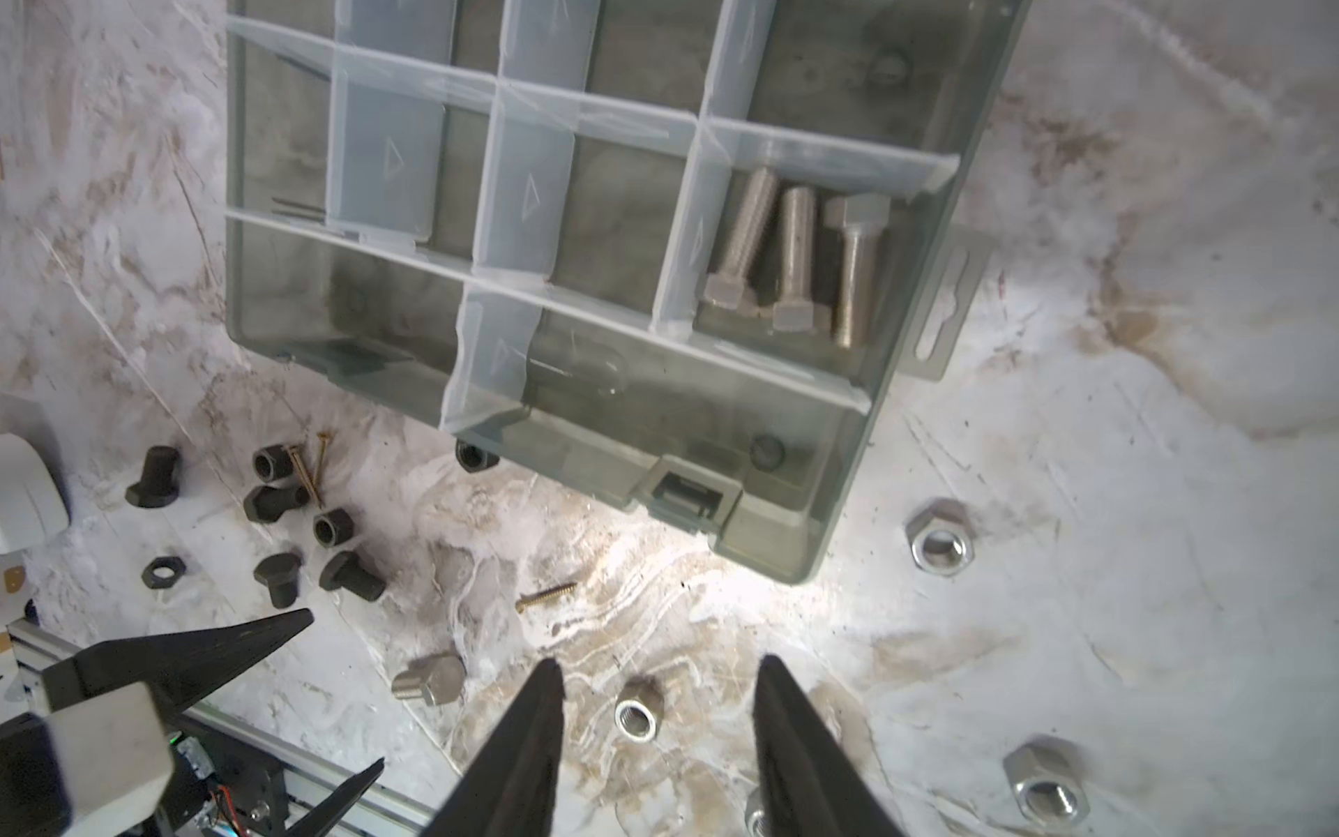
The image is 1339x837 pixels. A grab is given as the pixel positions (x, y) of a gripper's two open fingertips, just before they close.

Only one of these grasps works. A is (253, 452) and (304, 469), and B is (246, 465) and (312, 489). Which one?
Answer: A

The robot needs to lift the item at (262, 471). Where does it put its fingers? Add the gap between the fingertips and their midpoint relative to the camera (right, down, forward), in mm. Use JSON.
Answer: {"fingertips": [[245, 446], [312, 474]], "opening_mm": 62, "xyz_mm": [-255, 27, 312]}

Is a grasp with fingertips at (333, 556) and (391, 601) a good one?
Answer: Yes

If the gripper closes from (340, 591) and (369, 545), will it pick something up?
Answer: Yes

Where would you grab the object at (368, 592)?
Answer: [[350, 596], [368, 548]]

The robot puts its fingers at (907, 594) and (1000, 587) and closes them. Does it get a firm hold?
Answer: No

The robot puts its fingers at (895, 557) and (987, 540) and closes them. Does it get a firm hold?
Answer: Yes

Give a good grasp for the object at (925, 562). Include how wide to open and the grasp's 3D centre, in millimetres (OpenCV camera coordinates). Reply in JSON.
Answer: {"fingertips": [[884, 558], [994, 517]], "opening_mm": 44, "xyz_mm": [112, 46, 191]}

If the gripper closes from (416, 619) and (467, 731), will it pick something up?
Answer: Yes

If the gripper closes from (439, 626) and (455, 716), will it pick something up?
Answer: Yes

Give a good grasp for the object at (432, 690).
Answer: [[414, 644], [464, 712]]

